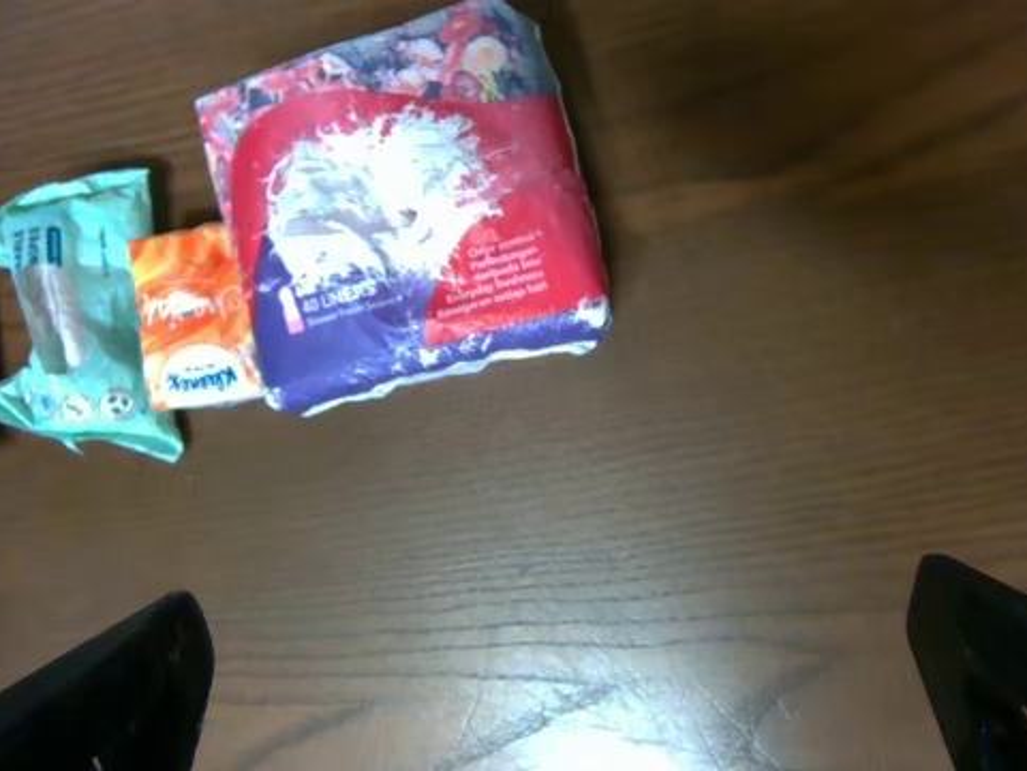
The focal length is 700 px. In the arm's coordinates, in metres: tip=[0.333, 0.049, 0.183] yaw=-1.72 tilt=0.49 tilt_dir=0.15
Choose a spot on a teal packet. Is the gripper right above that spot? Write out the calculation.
Teal packet: at (58, 234)
Spot straight below the gripper: (613, 484)
Offset right in the picture ≈ -0.221 m
Offset up in the picture ≈ 0.099 m
Picture right, in the arm's axes = (cos(yaw), sin(yaw)) = (cos(-1.72), sin(-1.72)) = (-0.149, -0.989)
Picture up, in the arm's axes = (-sin(yaw), cos(yaw)) = (0.989, -0.149)
Move = offset right · picture right + offset up · picture up = -0.221 · (-0.149, -0.989) + 0.099 · (0.989, -0.149) = (0.131, 0.204) m
New position = tip + move = (0.333, 0.049) + (0.131, 0.204) = (0.464, 0.253) m
Length of the move = √(0.131² + 0.204²) = 0.242 m
Lined up (within 0.02 m)? 0.242 ≥ 0.02, so no
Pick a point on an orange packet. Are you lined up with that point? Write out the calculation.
Orange packet: at (200, 371)
Spot straight below the gripper: (613, 484)
Offset right in the picture ≈ -0.159 m
Offset up in the picture ≈ 0.044 m
Picture right, in the arm's axes = (cos(yaw), sin(yaw)) = (cos(-1.72), sin(-1.72)) = (-0.149, -0.989)
Picture up, in the arm's axes = (-sin(yaw), cos(yaw)) = (0.989, -0.149)
Move = offset right · picture right + offset up · picture up = -0.159 · (-0.149, -0.989) + 0.044 · (0.989, -0.149) = (0.067, 0.151) m
New position = tip + move = (0.333, 0.049) + (0.067, 0.151) = (0.400, 0.200) m
Length of the move = √(0.067² + 0.151²) = 0.165 m
Lined up (within 0.02 m)? 0.165 ≥ 0.02, so no
